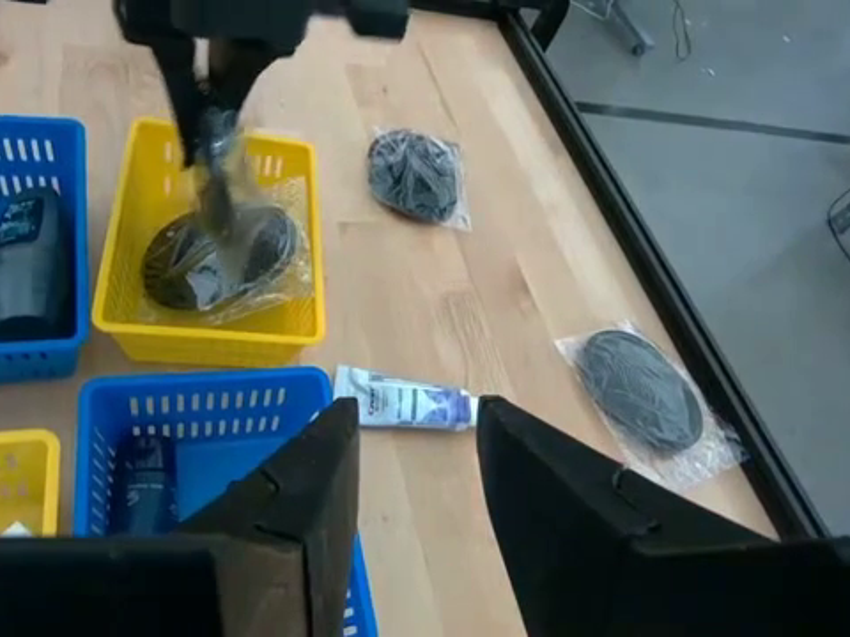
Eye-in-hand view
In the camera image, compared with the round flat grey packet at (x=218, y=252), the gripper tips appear lower.
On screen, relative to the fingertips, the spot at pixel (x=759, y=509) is lower.
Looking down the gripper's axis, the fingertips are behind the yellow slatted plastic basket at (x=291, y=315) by 209mm.
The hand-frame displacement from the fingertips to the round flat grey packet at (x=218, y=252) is 90mm to the left, 21mm down and 220mm forward.
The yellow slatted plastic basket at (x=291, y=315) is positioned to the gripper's left.
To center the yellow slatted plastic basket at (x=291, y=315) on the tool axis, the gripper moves 50mm to the left and 55mm down.
